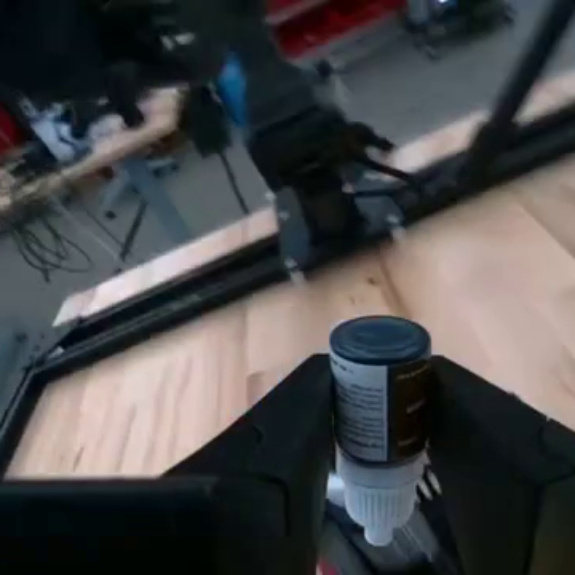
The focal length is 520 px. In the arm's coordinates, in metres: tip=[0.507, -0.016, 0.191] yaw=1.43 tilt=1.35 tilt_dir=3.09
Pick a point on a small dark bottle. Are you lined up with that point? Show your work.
Small dark bottle: at (376, 398)
Where the gripper would land, going straight down: (381, 382)
Gap right in the picture ≈ 0.002 m
Gap up in the picture ≈ -0.014 m
Picture right, in the arm's axes = (cos(yaw), sin(yaw)) = (cos(1.43), sin(1.43)) = (0.140, 0.990)
Picture up, in the arm's axes = (-sin(yaw), cos(yaw)) = (-0.990, 0.140)
Move = gap right · picture right + gap up · picture up = 0.002 · (0.140, 0.990) + (-0.014) · (-0.990, 0.140) = (0.014, 0.000) m
New position = tip + move = (0.507, -0.016) + (0.014, 0.000) = (0.521, -0.016) m
Distance to move = √(0.014² + 0.000²) = 0.014 m
Lined up (within 0.02 m)? 0.014 < 0.02, so yes
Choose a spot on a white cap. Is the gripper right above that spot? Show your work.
White cap: at (368, 503)
Where the gripper would land, going straight down: (381, 382)
Gap right in the picture ≈ -0.009 m
Gap up in the picture ≈ -0.018 m
Picture right, in the arm's axes = (cos(yaw), sin(yaw)) = (cos(1.43), sin(1.43)) = (0.140, 0.990)
Picture up, in the arm's axes = (-sin(yaw), cos(yaw)) = (-0.990, 0.140)
Move = gap right · picture right + gap up · picture up = -0.009 · (0.140, 0.990) + (-0.018) · (-0.990, 0.140) = (0.017, -0.011) m
New position = tip + move = (0.507, -0.016) + (0.017, -0.011) = (0.524, -0.027) m
Distance to move = √(0.017² + (-0.011)²) = 0.02025 m
Lined up (within 0.02 m)? 0.02025 ≥ 0.02, so no
